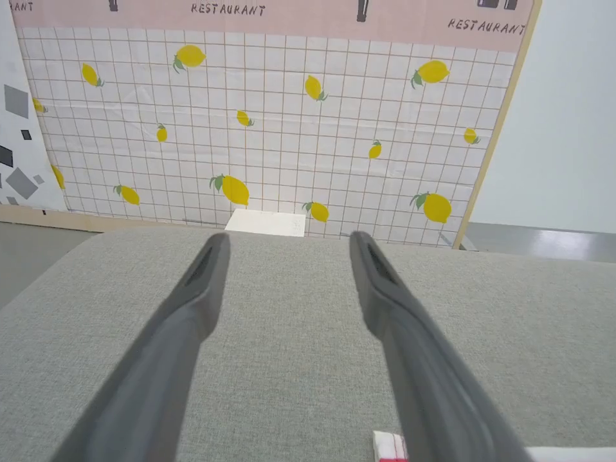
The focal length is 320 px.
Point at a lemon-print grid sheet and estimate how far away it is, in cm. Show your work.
Location: (296, 153)
Edges: (39, 113), (486, 149)
Size in pixels = √((486 - 39)² + (149 - 113)²) = 448 px
True size ≈ 123.6 cm
Depth = focal length × true size / size in pixels = 320 × 123.6 / 448 = 88.3 cm
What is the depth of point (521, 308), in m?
0.315
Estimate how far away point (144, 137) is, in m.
0.894
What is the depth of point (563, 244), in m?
1.056
